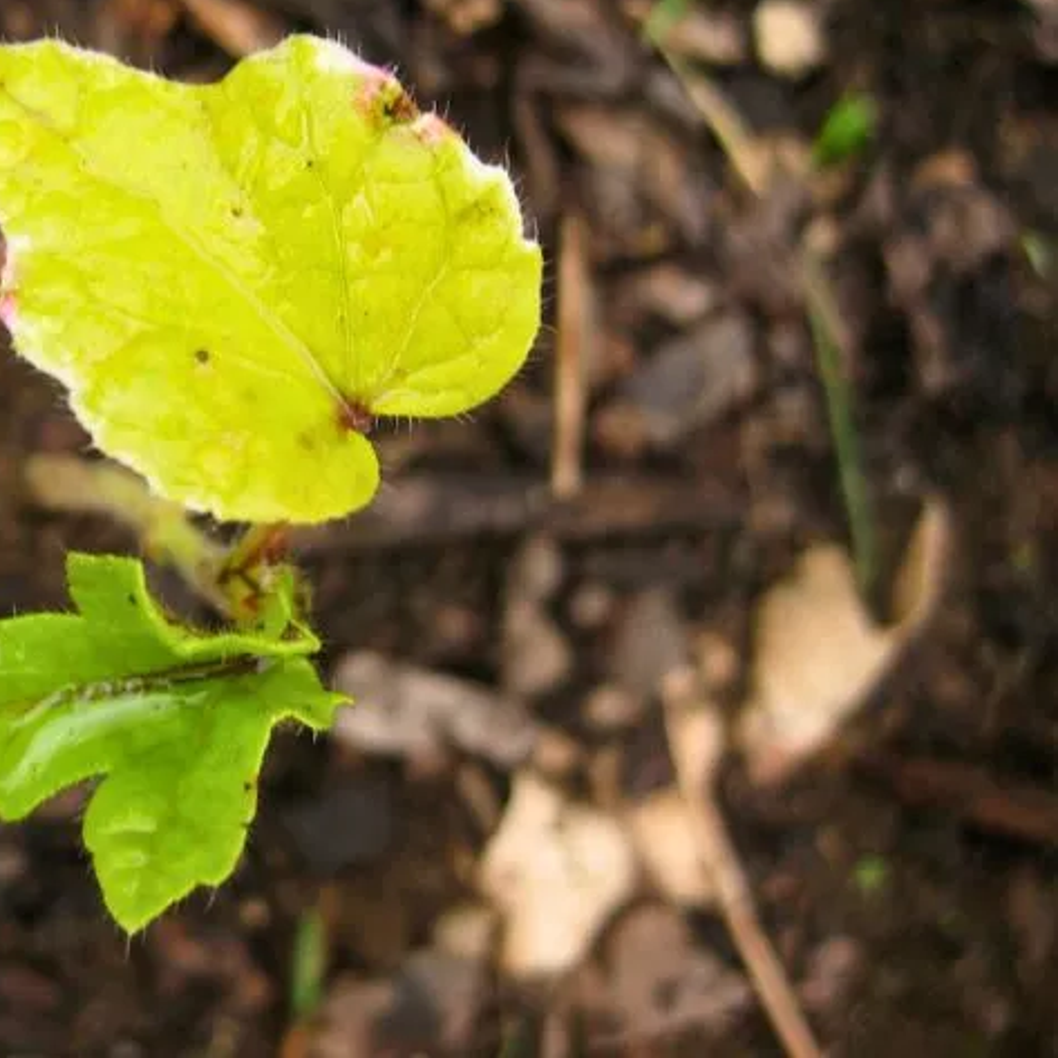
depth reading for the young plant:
140 millimeters
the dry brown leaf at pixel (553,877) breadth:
12 millimeters
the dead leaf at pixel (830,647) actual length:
26 millimeters
